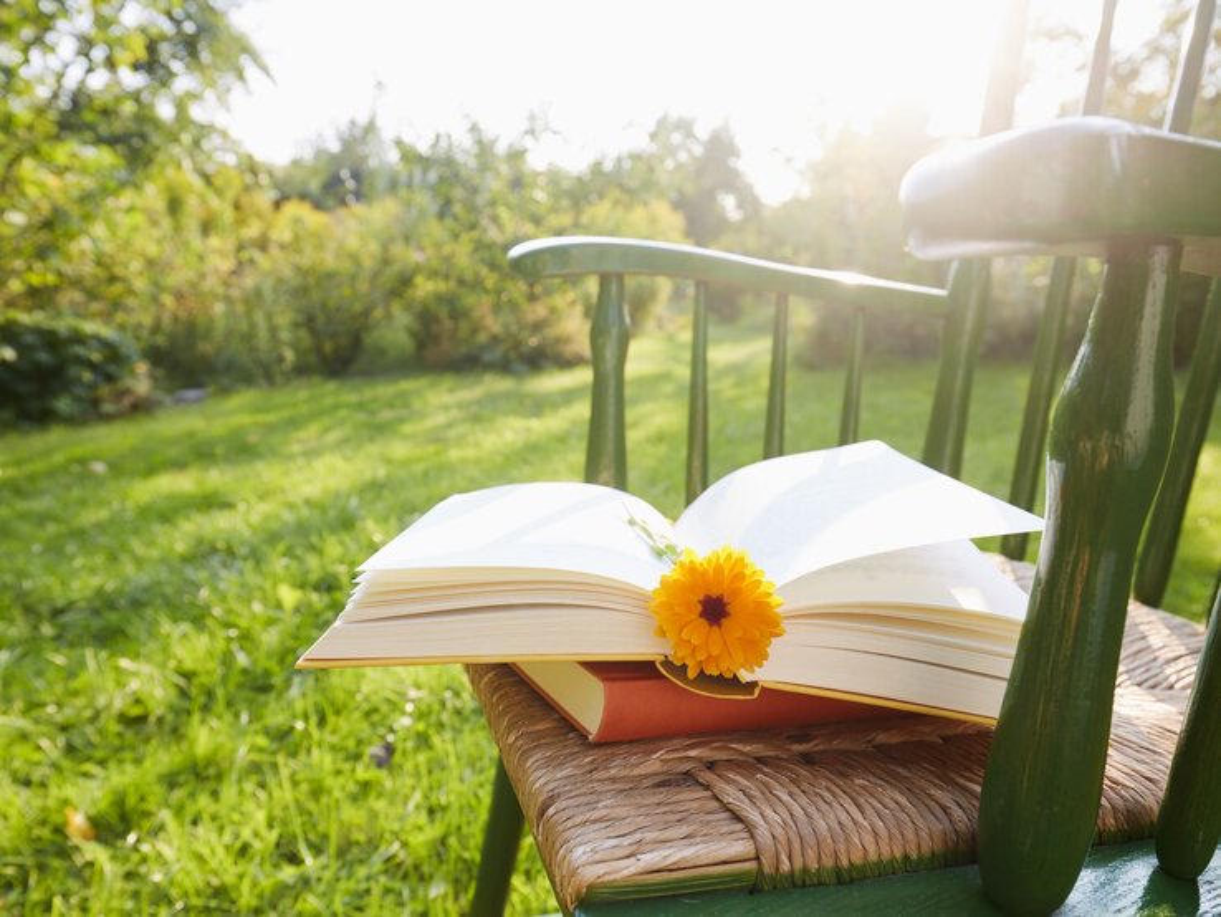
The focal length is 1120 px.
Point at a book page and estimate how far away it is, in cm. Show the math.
Pixel: (837, 508)
Endpoints: (679, 518), (1033, 515)
Apparent size = √((1033 − 679)² + (518 − 515)²) = 354 px
True size ≈ 15.4 cm
Depth = focal length × true size / apparent size = 1120 × 15.4 / 354 = 48.7 cm
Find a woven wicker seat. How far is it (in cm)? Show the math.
Pixel: (806, 785)
Endpoints: (528, 820), (1173, 740)
Apparent size = √((1173 − 528)² + (820 − 740)²) = 650 px
True size ≈ 24.8 cm
Depth = focal length × true size / apparent size = 1120 × 24.8 / 650 = 42.7 cm
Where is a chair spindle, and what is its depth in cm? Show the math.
Pixel: (1079, 586)
Endpoints: (1019, 909), (1149, 249)
Apparent size = √((1149 − 1019)² + (909 − 249)²) = 673 px
True size ≈ 20.8 cm
Depth = focal length × true size / apparent size = 1120 × 20.8 / 673 = 34.6 cm
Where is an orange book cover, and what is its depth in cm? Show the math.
Pixel: (669, 702)
Endpoints: (513, 666), (890, 715)
Apparent size = √((890 − 513)² + (715 − 666)²) = 380 px
True size ≈ 15.7 cm
Depth = focal length × true size / apparent size = 1120 × 15.7 / 380 = 46.3 cm
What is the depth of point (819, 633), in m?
0.444
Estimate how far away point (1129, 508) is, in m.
0.336
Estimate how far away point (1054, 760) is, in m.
0.357
